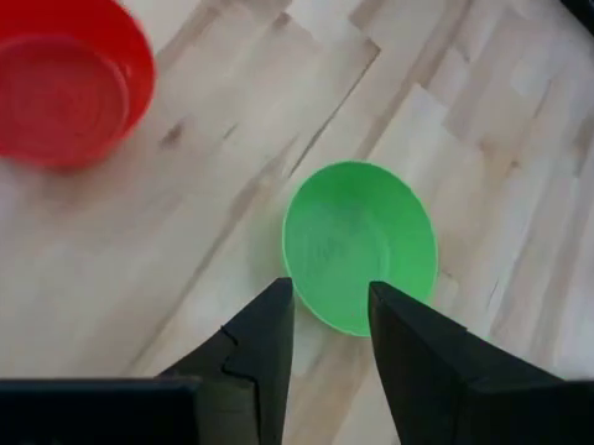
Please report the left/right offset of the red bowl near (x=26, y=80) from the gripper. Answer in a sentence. Measured left/right from the fingertips, the red bowl near (x=26, y=80) sits 182 mm left.
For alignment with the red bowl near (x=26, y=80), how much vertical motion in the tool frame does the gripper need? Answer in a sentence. The gripper's vertical error to the red bowl near (x=26, y=80), expressed in its own frame, is 57 mm up.
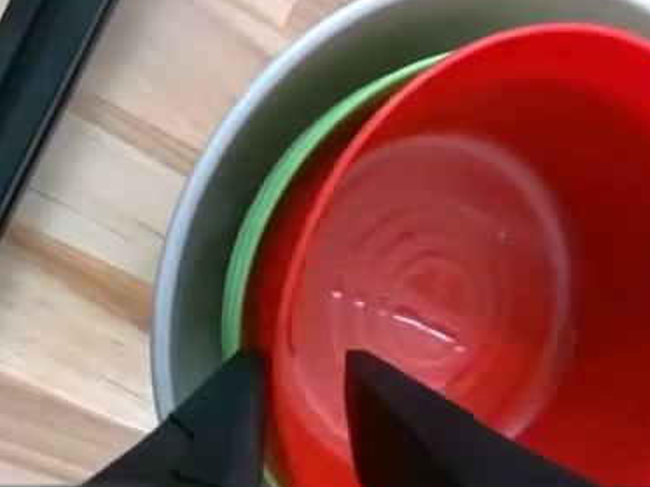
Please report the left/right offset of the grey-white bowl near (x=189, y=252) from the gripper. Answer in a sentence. Measured left/right from the fingertips, the grey-white bowl near (x=189, y=252) sits 23 mm left.
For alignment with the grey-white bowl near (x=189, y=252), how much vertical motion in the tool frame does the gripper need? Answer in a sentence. The gripper's vertical error to the grey-white bowl near (x=189, y=252), expressed in its own frame, is 21 mm up.
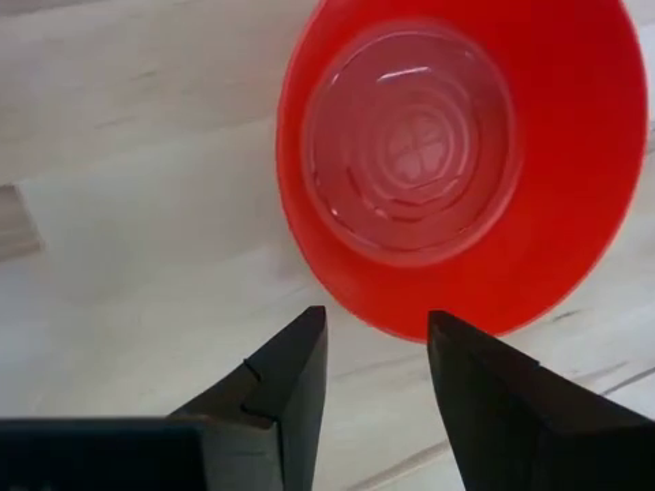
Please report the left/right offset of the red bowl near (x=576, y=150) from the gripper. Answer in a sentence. Measured left/right from the fingertips, the red bowl near (x=576, y=150) sits 75 mm right.
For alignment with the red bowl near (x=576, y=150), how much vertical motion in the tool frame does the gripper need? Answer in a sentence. The gripper's vertical error to the red bowl near (x=576, y=150), expressed in its own frame, is 35 mm up.
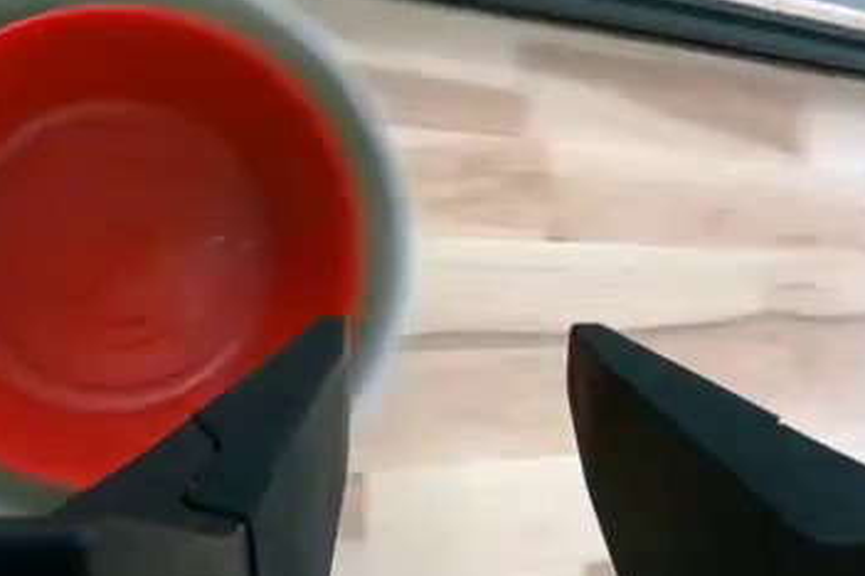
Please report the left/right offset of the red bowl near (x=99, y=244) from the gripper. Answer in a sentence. Measured left/right from the fingertips, the red bowl sits 102 mm left.
